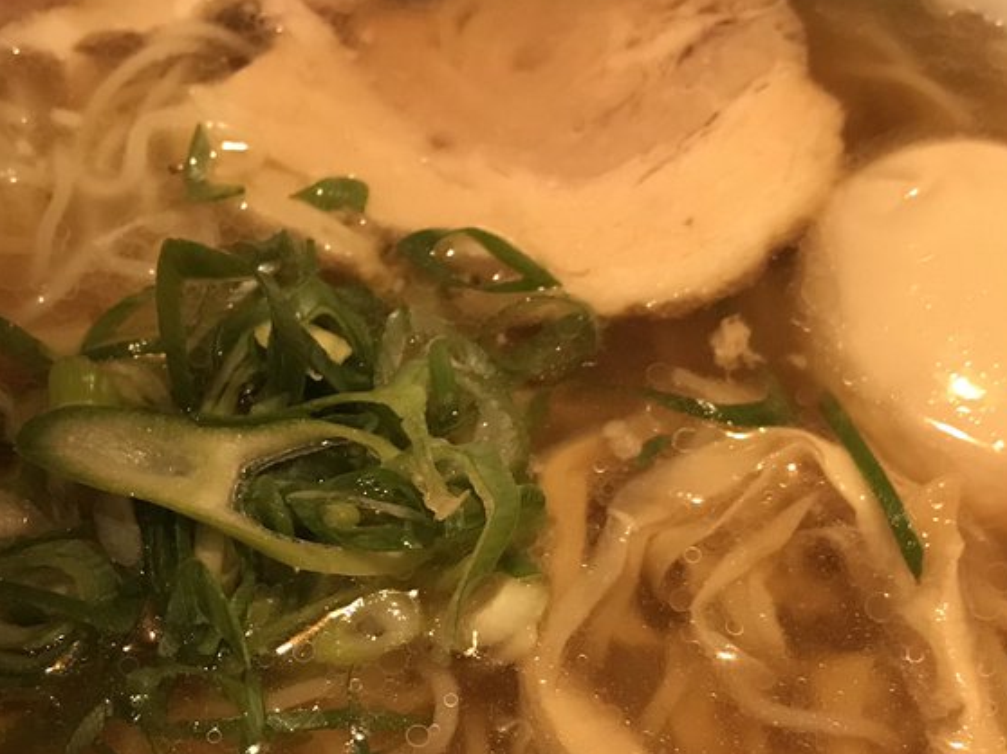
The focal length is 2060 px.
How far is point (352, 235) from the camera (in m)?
0.218
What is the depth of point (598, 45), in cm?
23.1
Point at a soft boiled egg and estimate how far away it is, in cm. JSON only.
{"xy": [998, 331], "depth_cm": 20.7}
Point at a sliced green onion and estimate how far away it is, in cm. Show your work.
Pixel: (197, 475)
Edge pixels: (27, 422), (417, 558)
Size in pixels = sqrt((417 - 27)^2 + (558 - 422)^2) = 413 px
Physical size ≈ 3.7 cm
Distance = focal length * physical size / size in pixels = 2060 * 3.7 / 413 = 18.5 cm
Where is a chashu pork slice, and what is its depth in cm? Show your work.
Pixel: (565, 116)
Edge pixels: (197, 94), (838, 132)
Size in pixels = sqrt((838 - 197)^2 + (132 - 94)^2) = 642 px
Physical size ≈ 7.0 cm
Distance = focal length * physical size / size in pixels = 2060 * 7.0 / 642 = 22.5 cm
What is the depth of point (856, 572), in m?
0.201
